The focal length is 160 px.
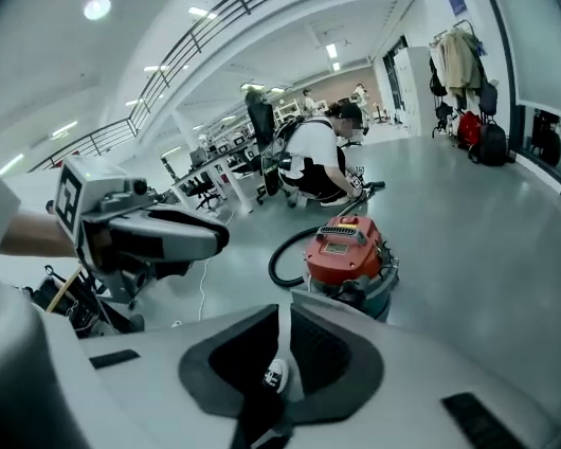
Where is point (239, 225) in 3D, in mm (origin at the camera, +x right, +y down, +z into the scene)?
(-479, 5, 1850)

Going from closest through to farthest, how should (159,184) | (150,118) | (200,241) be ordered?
(200,241) < (150,118) < (159,184)

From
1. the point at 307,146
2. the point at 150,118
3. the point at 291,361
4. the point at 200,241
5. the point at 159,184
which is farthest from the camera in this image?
the point at 159,184

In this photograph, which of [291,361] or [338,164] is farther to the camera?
[338,164]

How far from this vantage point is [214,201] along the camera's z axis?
323.5 cm

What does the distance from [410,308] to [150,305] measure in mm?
2068

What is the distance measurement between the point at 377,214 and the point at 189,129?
4604mm

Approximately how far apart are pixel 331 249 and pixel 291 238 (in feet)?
2.598

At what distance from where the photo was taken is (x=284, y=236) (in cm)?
133.5

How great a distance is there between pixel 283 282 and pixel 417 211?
1069mm

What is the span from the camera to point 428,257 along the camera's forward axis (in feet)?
2.197

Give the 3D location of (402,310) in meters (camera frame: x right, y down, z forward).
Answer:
(0.539, 0.379, 0.549)

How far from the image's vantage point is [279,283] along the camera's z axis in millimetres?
929

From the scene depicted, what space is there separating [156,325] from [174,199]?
242.90 inches

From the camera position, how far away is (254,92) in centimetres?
142.5

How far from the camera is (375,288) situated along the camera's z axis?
39.2 centimetres

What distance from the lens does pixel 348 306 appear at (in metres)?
0.320

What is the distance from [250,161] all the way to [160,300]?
5.795 ft

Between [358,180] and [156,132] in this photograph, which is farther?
[156,132]

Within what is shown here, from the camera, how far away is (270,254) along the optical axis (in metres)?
1.224

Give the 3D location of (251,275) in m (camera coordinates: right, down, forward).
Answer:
(-0.211, 0.371, 1.118)

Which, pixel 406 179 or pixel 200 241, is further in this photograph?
pixel 406 179

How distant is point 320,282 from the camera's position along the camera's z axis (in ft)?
1.459
